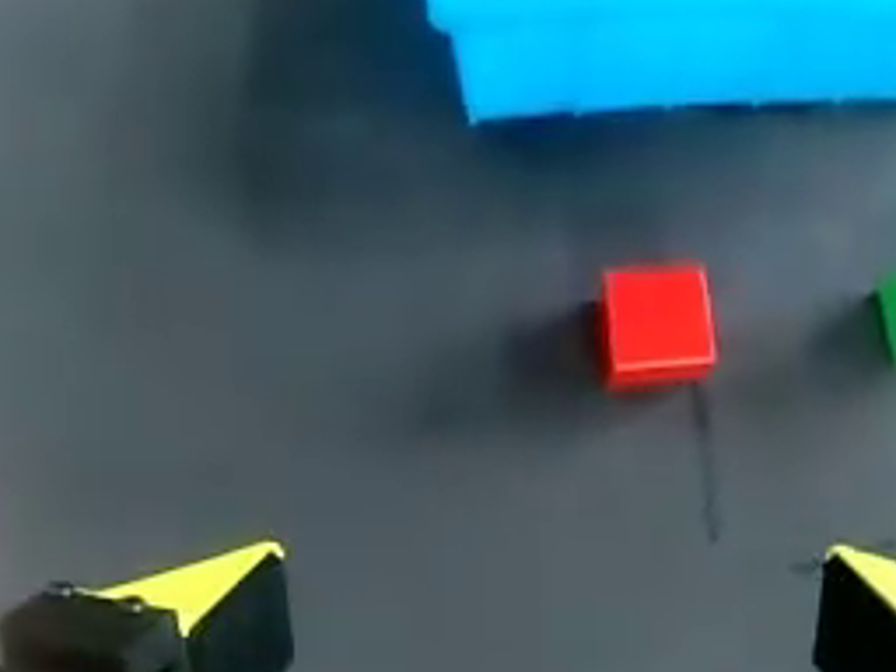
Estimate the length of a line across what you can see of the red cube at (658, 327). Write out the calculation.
Real size ≈ 3.3 cm
Endpoints: (599, 331), (711, 324)
Size in the image = sqrt((711 - 599)^2 + (331 - 324)^2) = 112 px
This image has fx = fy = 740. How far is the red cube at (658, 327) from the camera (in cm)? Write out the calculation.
Distance from the camera = focal length * real size / size in the image = 740 * 3.3 / 112 = 21.8 cm
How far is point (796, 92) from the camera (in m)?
0.257
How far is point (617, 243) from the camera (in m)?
0.250
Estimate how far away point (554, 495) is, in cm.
22.4
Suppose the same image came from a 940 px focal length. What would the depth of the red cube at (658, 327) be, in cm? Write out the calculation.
Distance from the camera = focal length * real size / size in the image = 940 * 3.3 / 112 = 27.7 cm
